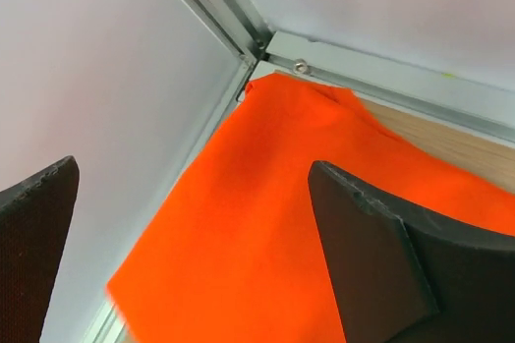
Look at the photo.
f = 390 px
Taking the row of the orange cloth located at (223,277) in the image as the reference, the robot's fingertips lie above it.
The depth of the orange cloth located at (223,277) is 24.3 centimetres.
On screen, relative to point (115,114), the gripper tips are lower.
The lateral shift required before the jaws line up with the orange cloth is 1.4 centimetres right.
